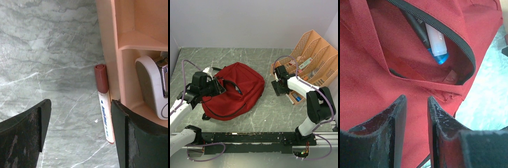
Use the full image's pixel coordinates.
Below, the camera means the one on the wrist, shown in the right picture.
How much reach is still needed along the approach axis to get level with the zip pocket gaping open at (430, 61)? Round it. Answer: 0.10 metres.
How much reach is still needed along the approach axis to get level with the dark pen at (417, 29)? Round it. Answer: 0.11 metres.
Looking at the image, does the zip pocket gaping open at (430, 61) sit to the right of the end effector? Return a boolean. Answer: True
